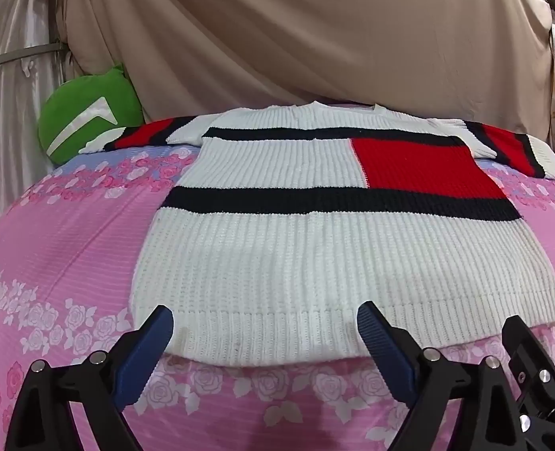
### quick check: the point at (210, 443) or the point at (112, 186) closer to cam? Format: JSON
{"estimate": "point at (210, 443)"}

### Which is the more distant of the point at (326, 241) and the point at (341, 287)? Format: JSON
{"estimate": "point at (326, 241)"}

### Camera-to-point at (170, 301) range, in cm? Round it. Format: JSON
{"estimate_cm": 14}

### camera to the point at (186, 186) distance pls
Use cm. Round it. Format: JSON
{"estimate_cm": 25}

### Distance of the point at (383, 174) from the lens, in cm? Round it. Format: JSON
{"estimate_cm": 27}

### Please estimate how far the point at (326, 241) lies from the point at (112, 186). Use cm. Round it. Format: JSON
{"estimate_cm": 32}

